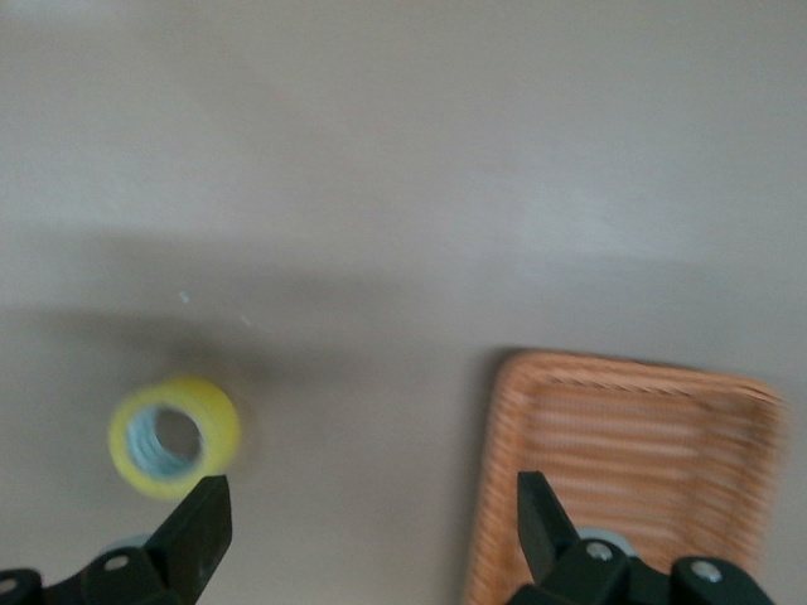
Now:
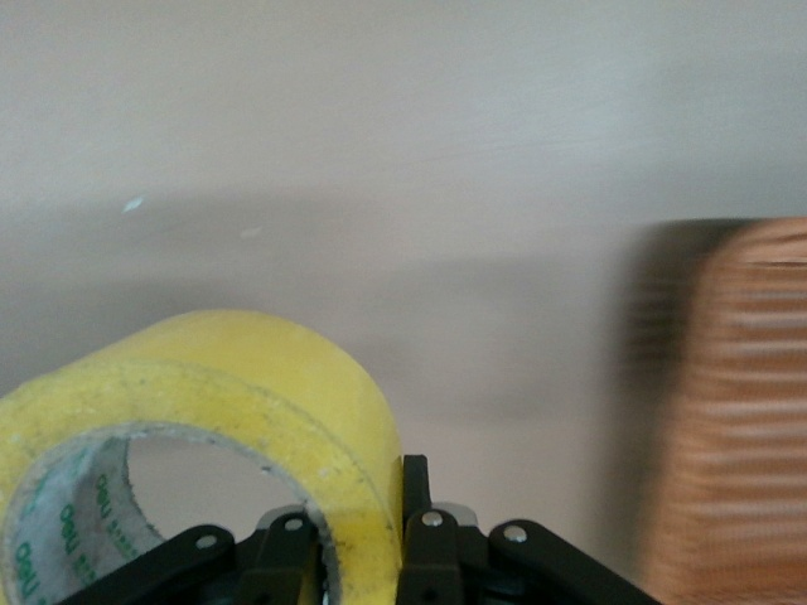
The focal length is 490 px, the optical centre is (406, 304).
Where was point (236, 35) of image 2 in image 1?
[258, 216]
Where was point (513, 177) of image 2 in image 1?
[407, 307]
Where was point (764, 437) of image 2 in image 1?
[581, 507]
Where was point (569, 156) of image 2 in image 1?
[442, 299]
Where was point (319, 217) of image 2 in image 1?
[290, 317]
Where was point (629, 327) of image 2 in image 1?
[480, 411]
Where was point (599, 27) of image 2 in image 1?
[462, 228]
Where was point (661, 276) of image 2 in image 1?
[501, 380]
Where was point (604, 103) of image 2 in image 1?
[464, 271]
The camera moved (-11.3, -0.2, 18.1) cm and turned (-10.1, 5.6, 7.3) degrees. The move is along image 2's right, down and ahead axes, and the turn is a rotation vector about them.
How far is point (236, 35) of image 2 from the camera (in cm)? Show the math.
Same point in image 1: (258, 216)
Lens distortion: small
With the camera's turn undone = (258, 216) rotated by (10.1, -5.6, -7.3) degrees = (179, 143)
Parallax in y = 143 − 35 = 108 px
Pixels from centre = 143 − 304 = -161 px
Depth = (focal length × move down − pixels from centre × move ahead) ÷ parallax = (490 × (-0.2) − (-161) × 18.1) ÷ 108 = (-98 − (-2914.1)) ÷ 108 = 2816.1 ÷ 108 = 26.1 cm
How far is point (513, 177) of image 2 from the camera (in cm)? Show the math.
Same point in image 1: (407, 307)
Lens distortion: small
With the camera's turn undone = (407, 307) rotated by (10.1, -5.6, -7.3) degrees = (353, 223)
Parallax in x = 353 − 513 = -160 px
Pixels from centre = 353 − 406 = -53 px
Depth = (focal length × move right − pixels from centre × move ahead) ÷ parallax = (490 × (-11.3) − (-53) × 18.1) ÷ (-160) = (-5537 − (-959.3)) ÷ (-160) = -4577.7 ÷ (-160) = 28.6 cm
